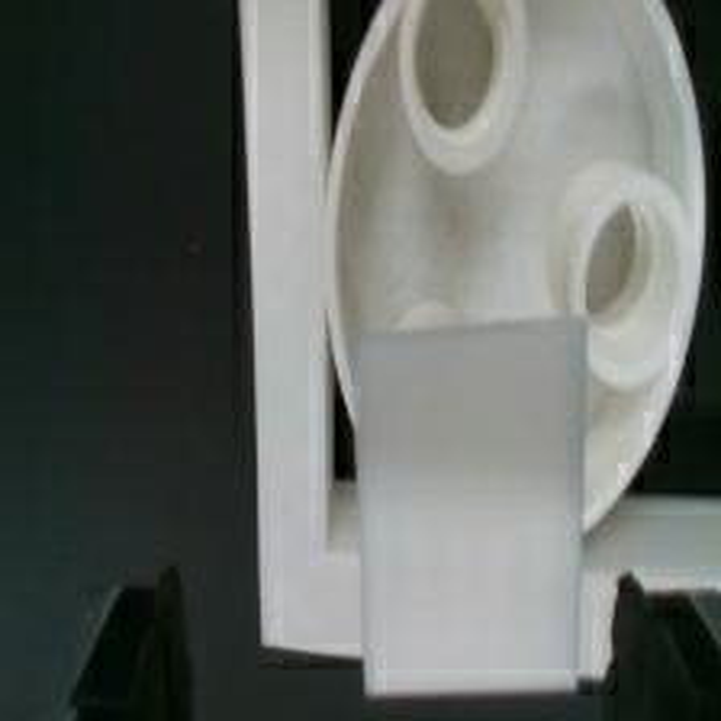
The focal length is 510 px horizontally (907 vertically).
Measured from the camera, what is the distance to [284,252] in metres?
0.14

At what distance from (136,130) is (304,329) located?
70mm

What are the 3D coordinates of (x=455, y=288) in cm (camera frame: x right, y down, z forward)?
(2.9, -1.2, 16.2)

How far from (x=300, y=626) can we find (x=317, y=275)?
2.51 inches

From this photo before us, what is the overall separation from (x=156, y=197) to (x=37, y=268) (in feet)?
0.14

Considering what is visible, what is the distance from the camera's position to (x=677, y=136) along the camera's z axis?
0.14 m

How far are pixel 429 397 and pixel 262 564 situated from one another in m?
0.09

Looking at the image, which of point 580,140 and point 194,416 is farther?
point 194,416

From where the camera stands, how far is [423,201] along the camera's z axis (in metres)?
0.16

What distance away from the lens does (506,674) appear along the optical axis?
0.09 m

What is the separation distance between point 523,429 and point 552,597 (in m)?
0.02

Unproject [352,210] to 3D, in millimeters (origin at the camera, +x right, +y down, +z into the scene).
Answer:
(-4, -25, 158)

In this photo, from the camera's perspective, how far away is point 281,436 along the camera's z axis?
149 mm

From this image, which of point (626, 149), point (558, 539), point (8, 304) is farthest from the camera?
point (8, 304)

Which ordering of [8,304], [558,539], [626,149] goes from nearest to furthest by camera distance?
[558,539]
[626,149]
[8,304]

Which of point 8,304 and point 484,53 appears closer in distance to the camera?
point 484,53

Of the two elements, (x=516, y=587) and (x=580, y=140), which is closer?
(x=516, y=587)

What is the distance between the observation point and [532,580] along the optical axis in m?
0.08

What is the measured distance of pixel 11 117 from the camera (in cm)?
16.4

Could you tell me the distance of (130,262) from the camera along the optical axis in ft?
0.56

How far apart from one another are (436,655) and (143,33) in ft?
0.45

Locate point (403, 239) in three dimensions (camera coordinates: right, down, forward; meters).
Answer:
(0.012, -0.020, 0.160)

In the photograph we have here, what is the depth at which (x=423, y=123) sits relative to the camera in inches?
5.63
